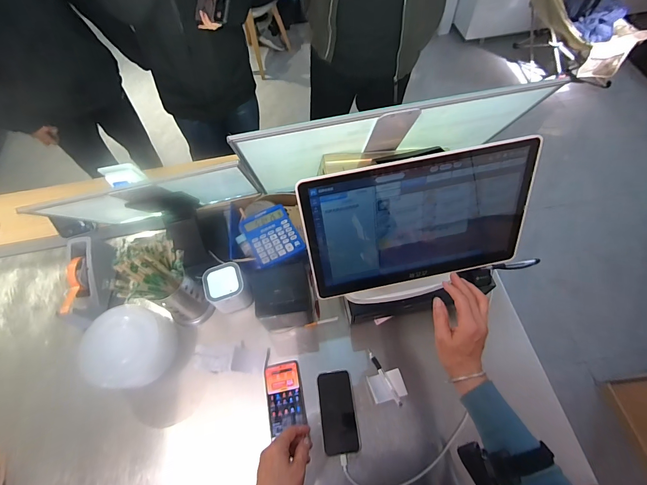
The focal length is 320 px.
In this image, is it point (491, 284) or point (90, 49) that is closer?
point (491, 284)

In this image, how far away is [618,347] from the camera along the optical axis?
1353mm

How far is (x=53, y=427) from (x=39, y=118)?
113.8cm

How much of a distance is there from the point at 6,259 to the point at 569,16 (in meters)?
2.903

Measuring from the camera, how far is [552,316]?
1.420 m

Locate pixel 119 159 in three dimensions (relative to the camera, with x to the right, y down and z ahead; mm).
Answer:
(-964, -390, 1498)

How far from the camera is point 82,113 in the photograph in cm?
127.1

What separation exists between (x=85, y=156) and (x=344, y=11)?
48.29 inches

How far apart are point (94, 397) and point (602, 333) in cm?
184.6

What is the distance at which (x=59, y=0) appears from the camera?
1.058 metres

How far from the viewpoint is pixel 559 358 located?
134.9 centimetres

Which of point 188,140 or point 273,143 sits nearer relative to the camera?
point 273,143

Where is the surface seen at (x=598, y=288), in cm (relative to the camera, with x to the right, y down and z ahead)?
(130.8, 22.0, 150.7)

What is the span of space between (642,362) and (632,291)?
0.350m

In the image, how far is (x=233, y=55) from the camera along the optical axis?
120.1cm

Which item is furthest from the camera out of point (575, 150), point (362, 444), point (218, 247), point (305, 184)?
point (575, 150)

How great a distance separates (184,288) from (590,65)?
262.3cm

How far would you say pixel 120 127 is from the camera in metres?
1.437

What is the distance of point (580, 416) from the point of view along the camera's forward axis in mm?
1256

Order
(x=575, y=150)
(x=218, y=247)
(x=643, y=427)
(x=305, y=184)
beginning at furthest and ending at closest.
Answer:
(x=575, y=150)
(x=643, y=427)
(x=218, y=247)
(x=305, y=184)

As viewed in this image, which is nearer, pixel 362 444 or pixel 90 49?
pixel 362 444

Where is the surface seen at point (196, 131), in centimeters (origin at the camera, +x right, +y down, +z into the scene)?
(-58.4, -50.8, 145.7)

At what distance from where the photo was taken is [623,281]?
1519 mm
